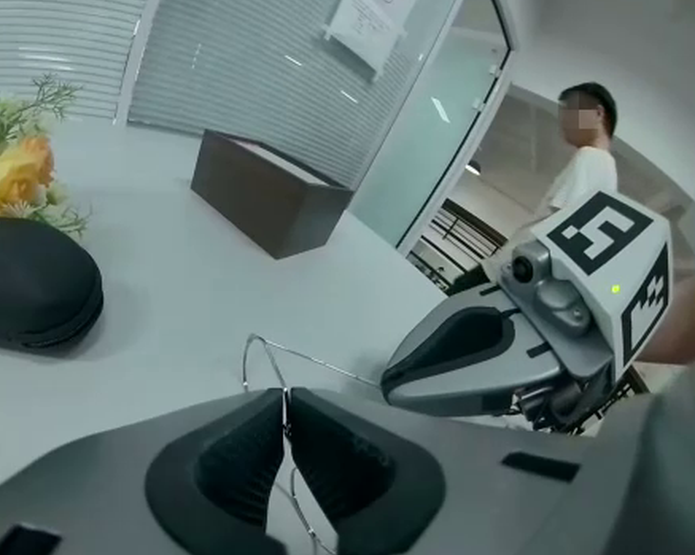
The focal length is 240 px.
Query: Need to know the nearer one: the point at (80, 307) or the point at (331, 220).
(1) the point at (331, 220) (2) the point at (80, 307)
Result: 2
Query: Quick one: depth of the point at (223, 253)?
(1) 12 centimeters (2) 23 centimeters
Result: 2
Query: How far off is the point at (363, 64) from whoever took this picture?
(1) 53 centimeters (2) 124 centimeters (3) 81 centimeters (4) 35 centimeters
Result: 3
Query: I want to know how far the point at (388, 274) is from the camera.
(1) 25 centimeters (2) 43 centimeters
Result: 2
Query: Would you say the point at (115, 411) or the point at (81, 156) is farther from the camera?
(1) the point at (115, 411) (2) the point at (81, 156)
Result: 2
